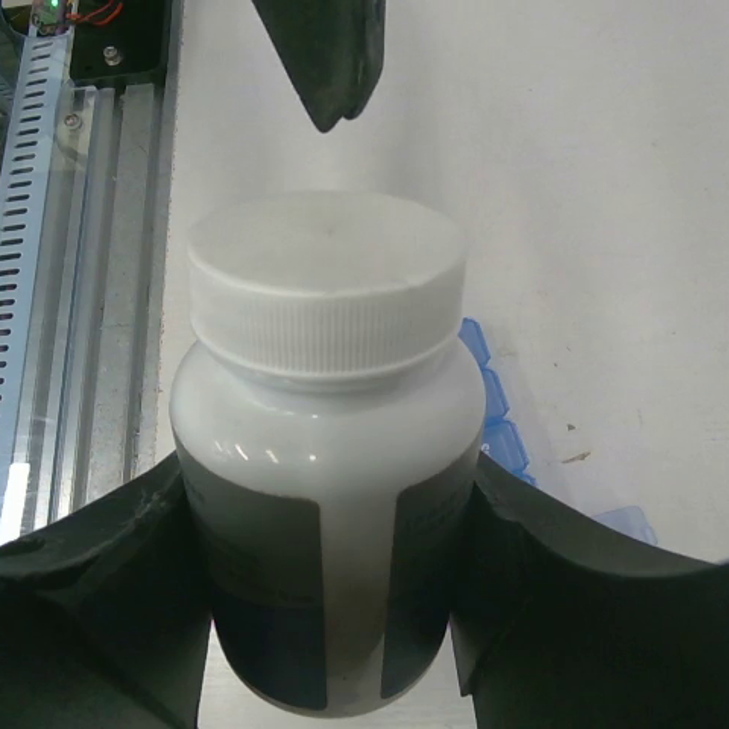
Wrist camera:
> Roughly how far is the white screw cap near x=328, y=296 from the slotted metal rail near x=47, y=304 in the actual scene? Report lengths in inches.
Roughly 14.3 inches in a straight line.
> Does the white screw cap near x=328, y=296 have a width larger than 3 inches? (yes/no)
No.
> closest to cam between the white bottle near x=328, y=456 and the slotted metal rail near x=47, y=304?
The white bottle is closer.
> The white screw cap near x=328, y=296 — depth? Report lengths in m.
The white screw cap near x=328, y=296 sits about 0.068 metres away.
